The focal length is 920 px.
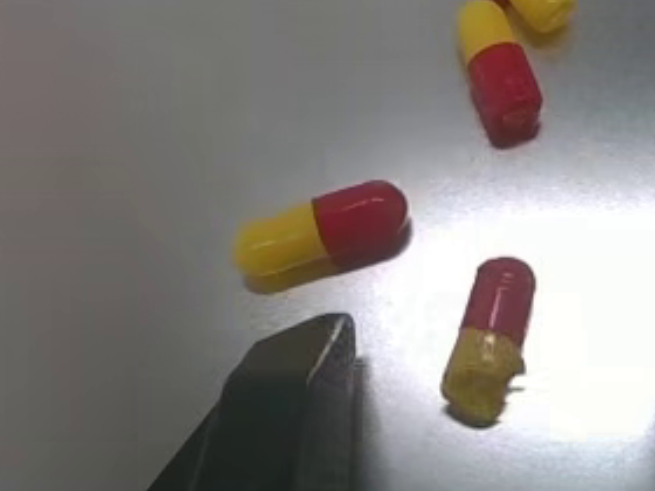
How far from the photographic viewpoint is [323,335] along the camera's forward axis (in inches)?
3.65

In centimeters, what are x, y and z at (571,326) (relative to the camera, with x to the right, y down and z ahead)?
(2.9, 1.0, 10.6)

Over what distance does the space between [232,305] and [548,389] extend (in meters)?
0.040

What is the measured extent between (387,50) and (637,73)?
34mm

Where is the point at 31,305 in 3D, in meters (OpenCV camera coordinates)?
(-0.037, 0.008, 0.121)

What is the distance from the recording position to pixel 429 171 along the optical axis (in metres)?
0.118

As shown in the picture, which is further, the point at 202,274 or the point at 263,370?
the point at 202,274

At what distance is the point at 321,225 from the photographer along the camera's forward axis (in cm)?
11.0

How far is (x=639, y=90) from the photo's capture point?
11.6 cm

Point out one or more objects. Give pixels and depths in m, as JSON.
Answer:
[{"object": "red-yellow capsule", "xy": [490, 333], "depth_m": 0.104}]

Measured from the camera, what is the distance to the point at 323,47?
129 mm

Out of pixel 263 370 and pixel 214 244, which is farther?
pixel 214 244

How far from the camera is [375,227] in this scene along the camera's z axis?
4.35 inches

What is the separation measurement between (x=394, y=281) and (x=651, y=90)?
0.138 ft

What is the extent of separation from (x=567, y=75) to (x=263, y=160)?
0.137 feet

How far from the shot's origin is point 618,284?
0.107 metres

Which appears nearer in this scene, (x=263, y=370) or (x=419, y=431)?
(x=263, y=370)

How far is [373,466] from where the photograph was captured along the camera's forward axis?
10.5 centimetres
